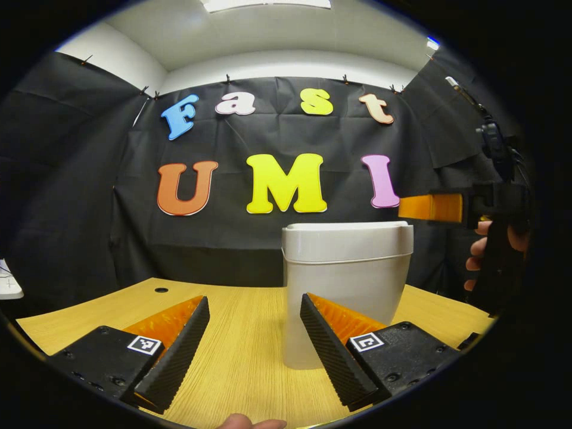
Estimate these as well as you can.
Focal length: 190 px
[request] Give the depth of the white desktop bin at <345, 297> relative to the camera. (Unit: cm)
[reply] Close to 21.4cm.
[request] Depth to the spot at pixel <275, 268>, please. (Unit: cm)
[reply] Roughly 72.3cm.
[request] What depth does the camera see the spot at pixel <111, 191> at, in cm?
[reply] Approximately 60.9cm.
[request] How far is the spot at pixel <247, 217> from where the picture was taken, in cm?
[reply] The camera is 77.1cm from the spot at pixel <247, 217>.
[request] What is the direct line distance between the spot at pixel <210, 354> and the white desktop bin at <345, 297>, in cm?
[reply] It's about 28.1cm.
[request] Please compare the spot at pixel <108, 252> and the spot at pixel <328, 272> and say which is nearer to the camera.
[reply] The spot at pixel <328, 272> is nearer.
